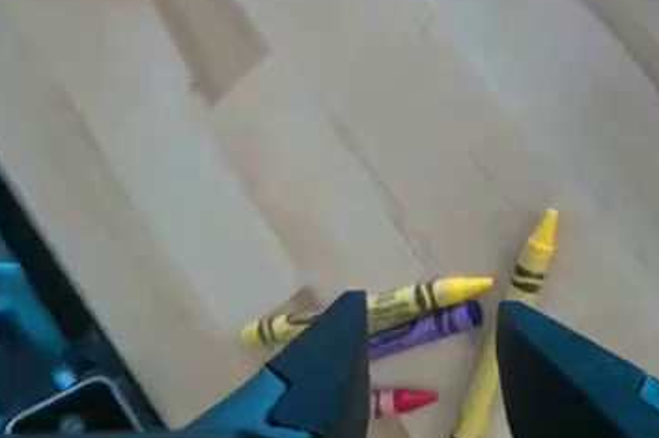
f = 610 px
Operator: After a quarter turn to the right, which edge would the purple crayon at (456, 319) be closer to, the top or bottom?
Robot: Bottom.
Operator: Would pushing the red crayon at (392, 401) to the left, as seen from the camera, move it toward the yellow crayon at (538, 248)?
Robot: No.
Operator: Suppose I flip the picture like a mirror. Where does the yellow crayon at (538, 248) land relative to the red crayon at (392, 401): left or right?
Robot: Left.
